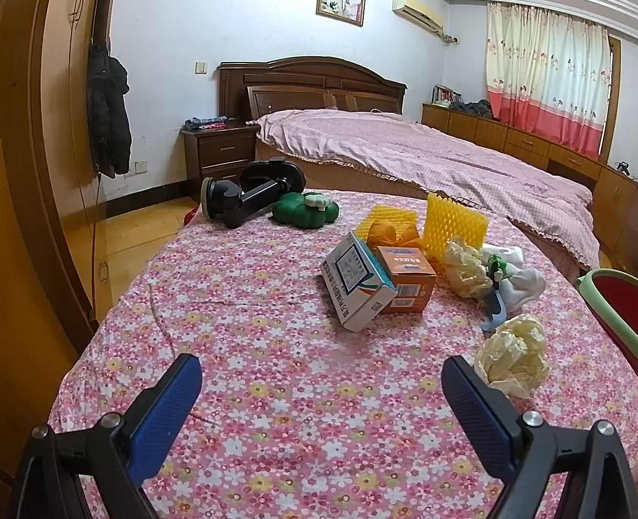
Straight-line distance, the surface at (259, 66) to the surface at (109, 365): 229cm.
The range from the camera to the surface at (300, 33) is 194cm.
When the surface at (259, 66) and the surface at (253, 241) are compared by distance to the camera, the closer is the surface at (253, 241).
